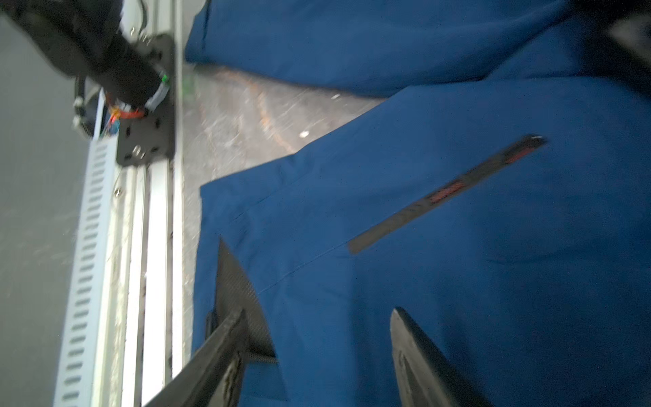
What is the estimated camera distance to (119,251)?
0.839 ft

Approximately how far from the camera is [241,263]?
0.727 feet

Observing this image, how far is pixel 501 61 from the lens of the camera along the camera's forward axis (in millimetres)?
201

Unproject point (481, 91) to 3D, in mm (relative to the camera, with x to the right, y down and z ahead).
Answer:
(139, -85, 195)

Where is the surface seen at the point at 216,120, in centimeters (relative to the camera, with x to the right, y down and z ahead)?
(-13.0, -9.0, 28.6)

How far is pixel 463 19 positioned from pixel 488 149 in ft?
0.362

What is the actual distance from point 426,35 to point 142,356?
385 millimetres

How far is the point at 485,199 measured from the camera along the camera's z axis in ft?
0.592

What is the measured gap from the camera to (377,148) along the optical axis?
21.5 centimetres

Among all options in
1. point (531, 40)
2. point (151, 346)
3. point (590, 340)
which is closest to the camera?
point (590, 340)

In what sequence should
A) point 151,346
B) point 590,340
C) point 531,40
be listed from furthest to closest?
point 151,346, point 531,40, point 590,340

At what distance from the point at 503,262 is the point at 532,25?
0.176 meters

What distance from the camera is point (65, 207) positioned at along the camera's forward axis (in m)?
0.282

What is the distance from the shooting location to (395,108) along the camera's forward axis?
0.718ft

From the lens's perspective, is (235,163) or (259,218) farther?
(235,163)

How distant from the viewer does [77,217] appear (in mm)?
275

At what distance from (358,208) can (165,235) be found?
8.49 inches

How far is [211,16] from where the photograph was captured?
303 mm

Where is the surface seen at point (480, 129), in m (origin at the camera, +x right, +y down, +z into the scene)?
(0.135, -0.053, 0.191)

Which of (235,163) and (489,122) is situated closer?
(489,122)

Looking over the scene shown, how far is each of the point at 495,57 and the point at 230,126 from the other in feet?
0.907

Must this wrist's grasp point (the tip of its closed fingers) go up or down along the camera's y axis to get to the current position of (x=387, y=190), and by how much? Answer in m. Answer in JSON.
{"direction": "up", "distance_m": 0.056}

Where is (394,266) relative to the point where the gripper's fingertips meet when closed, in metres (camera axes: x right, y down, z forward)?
(0.059, 0.001, 0.087)

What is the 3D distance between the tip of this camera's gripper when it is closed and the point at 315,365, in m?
0.111

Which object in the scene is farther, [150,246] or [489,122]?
[150,246]

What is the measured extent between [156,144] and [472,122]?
1.122 ft

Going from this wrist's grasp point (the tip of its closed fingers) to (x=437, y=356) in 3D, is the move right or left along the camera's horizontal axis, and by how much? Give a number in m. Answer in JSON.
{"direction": "right", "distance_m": 0.035}
